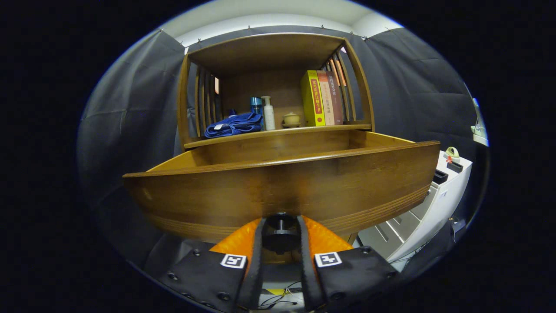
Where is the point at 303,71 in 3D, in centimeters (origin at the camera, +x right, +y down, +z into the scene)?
(11.6, -54.8, 60.1)

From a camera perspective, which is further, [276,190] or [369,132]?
[369,132]

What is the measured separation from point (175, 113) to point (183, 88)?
68.4cm

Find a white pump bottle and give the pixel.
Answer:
[269,114]

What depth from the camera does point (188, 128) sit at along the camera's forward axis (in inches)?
14.30

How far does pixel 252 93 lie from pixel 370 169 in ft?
2.291

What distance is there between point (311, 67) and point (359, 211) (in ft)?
2.544

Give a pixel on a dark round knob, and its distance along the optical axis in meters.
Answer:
(280,234), 0.103 meters

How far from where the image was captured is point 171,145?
0.740m

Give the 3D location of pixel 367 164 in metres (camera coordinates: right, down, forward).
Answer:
(0.085, 0.003, 0.123)

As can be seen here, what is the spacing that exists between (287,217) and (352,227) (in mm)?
95

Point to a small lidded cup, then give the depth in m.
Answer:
[291, 119], 0.602 m

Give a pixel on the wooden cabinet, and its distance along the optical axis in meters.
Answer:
(274, 87), 0.628 meters

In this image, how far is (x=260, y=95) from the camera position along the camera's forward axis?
0.640 m

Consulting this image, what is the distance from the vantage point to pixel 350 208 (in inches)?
5.52

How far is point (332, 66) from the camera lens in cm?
45.5

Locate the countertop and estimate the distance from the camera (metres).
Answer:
[278, 133], 0.345 metres

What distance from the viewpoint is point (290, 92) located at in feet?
2.092

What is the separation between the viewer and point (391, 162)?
0.124m

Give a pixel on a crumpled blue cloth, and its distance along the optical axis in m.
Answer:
[233, 125], 0.422 m

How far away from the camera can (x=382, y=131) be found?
0.962 m

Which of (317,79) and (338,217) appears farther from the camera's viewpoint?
(317,79)
